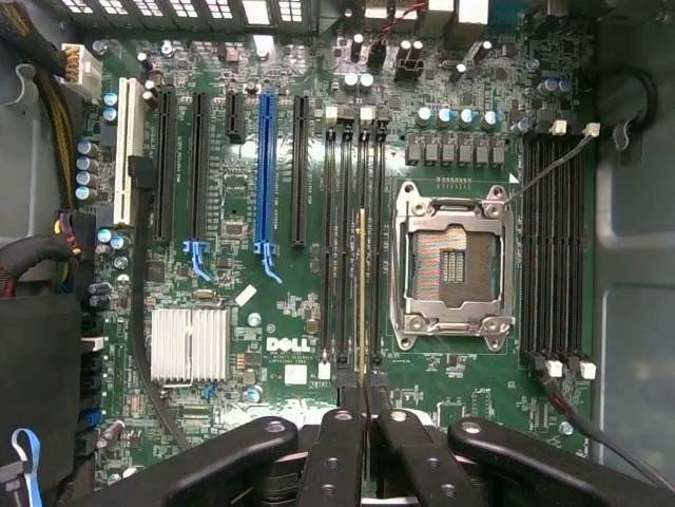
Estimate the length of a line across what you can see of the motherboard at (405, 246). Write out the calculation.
True span ≈ 30.7 cm
Edge pixels: (97, 262), (590, 237)
Apparent span = sqrt((590 - 97)^2 + (262 - 237)^2) = 494 px
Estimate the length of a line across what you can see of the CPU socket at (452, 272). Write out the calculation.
True span ≈ 8.4 cm
Edge pixels: (452, 198), (452, 335)
Apparent span = 335 - 198 = 137 px
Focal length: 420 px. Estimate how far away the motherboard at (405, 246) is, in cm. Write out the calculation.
Depth = focal length * true span / apparent span = 420 * 30.7 / 494 = 26.1 cm
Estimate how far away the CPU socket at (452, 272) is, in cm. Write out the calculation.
Depth = focal length * true span / apparent span = 420 * 8.4 / 137 = 25.8 cm
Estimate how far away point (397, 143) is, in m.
0.259
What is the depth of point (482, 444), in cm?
9.4
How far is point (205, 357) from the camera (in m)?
0.246
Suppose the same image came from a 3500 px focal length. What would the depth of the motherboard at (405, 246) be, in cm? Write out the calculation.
Depth = focal length * true span / apparent span = 3500 * 30.7 / 494 = 217.5 cm
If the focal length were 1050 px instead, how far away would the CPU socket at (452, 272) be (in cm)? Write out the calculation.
Depth = focal length * true span / apparent span = 1050 * 8.4 / 137 = 64.4 cm
